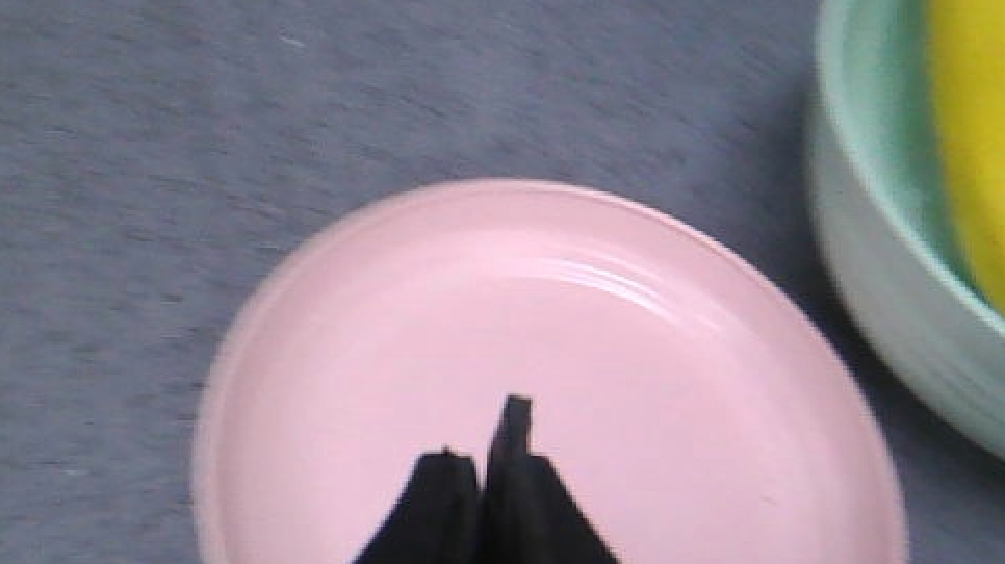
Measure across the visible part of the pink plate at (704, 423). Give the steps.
True size ≈ 20.0 cm
Edge pixels: (207, 390), (896, 494)
Apparent size = √((896 − 207)² + (494 − 390)²) = 697 px
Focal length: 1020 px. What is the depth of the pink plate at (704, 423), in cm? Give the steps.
Depth = focal length × true size / apparent size = 1020 × 20.0 / 697 = 29.3 cm
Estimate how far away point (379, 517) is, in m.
0.300
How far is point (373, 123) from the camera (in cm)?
38.4
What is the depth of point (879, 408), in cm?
33.5
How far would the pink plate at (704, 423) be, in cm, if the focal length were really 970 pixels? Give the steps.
Depth = focal length × true size / apparent size = 970 × 20.0 / 697 = 27.8 cm
